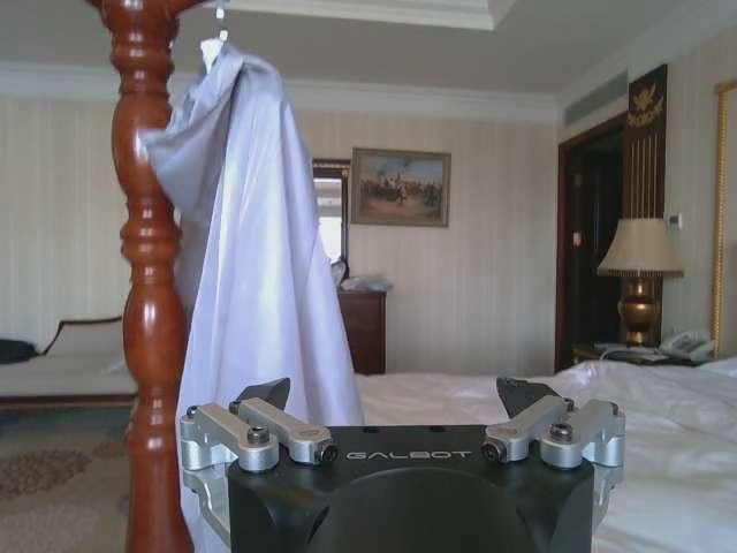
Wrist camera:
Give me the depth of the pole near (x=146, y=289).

55.7 cm.

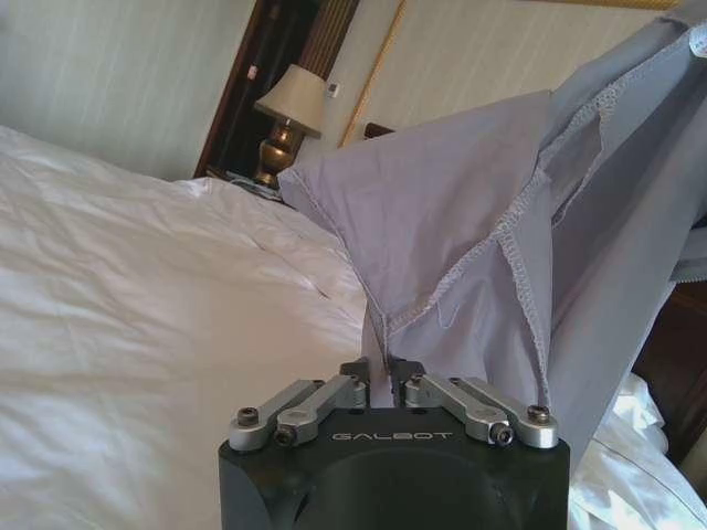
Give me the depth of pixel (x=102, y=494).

35.7 cm.

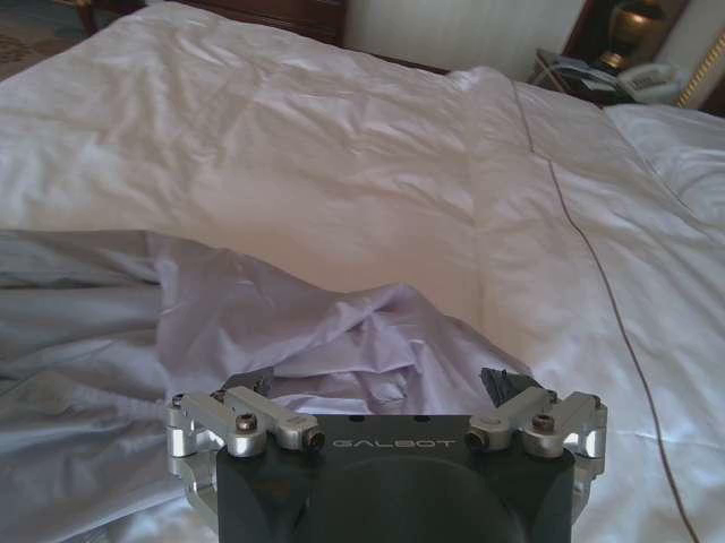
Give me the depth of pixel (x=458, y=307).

68.1 cm.

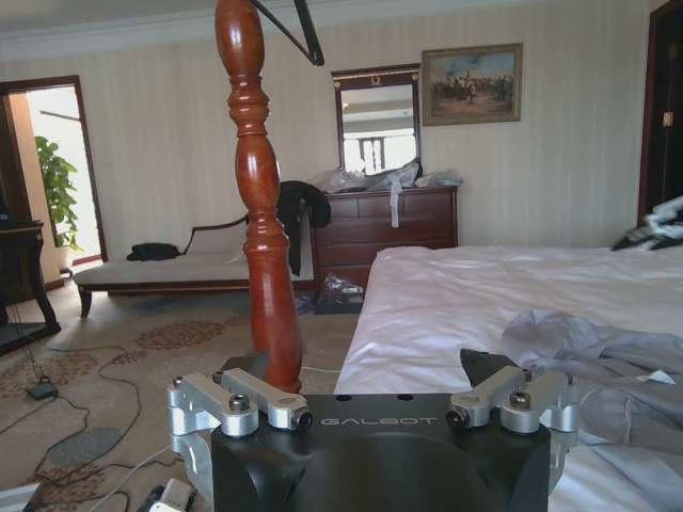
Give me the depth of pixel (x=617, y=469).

39.5 cm.

